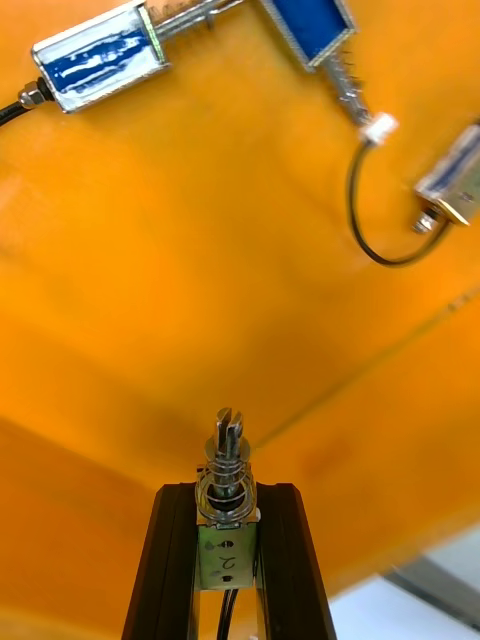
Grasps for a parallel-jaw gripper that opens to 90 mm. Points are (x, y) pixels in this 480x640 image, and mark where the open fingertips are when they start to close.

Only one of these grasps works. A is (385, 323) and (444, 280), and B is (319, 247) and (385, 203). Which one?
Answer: B

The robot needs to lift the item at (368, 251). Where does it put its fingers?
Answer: [[321, 257], [397, 208]]

